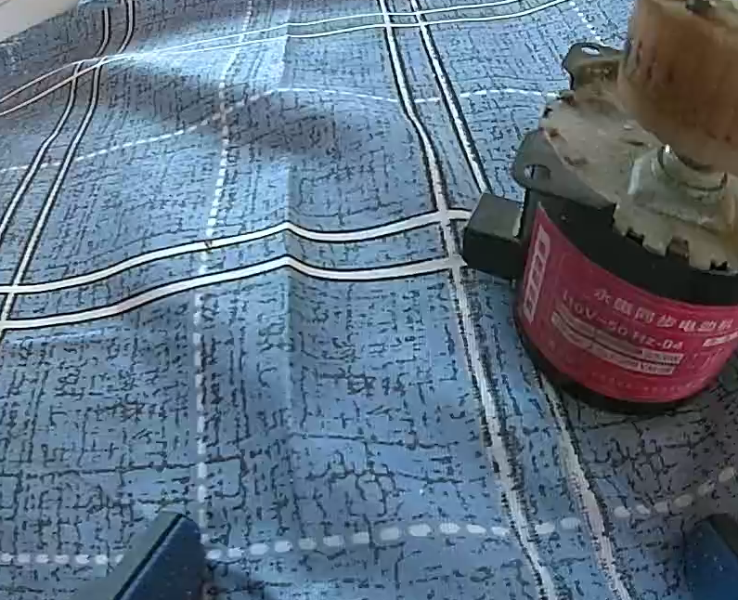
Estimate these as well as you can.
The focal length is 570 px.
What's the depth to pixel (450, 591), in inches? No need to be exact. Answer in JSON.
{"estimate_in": 4}
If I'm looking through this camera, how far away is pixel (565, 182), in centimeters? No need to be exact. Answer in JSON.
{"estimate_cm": 9}
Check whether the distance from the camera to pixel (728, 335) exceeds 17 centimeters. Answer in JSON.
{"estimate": false}
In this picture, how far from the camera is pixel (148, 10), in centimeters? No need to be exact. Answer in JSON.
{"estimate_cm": 28}
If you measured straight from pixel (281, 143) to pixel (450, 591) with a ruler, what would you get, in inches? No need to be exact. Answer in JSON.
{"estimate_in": 6}
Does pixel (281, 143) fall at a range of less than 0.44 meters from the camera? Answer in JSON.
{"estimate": true}
